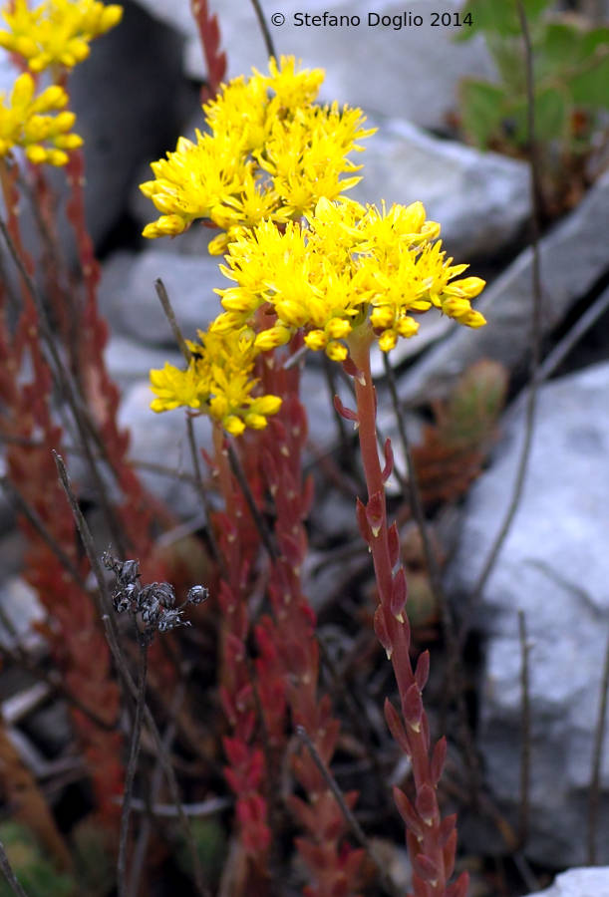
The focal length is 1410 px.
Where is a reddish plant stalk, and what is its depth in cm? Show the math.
Position in the image: (239, 671)
Opposite edges: (215, 424), (259, 886)
Span in the image = √((259 - 215)² + (886 - 424)²) = 464 px
True span ≈ 6.9 cm
Depth = focal length × true span / span in the image = 1410 × 6.9 / 464 = 21.0 cm
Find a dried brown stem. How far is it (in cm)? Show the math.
Position in the image: (524, 732)
Opposite edges: (520, 610), (522, 847)
Span in the image = √((522 - 520)² + (847 - 610)²) = 237 px
True span ≈ 3.7 cm
Depth = focal length × true span / span in the image = 1410 × 3.7 / 237 = 22.0 cm
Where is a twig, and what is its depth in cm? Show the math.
Position in the image: (439, 599)
Opposite edges: (383, 356), (474, 802)
Span in the image = √((474 - 383)² + (802 - 356)²) = 455 px
True span ≈ 7.3 cm
Depth = focal length × true span / span in the image = 1410 × 7.3 / 455 = 22.6 cm
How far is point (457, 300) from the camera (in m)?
0.163
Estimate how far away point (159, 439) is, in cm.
31.8
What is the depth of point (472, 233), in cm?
33.2
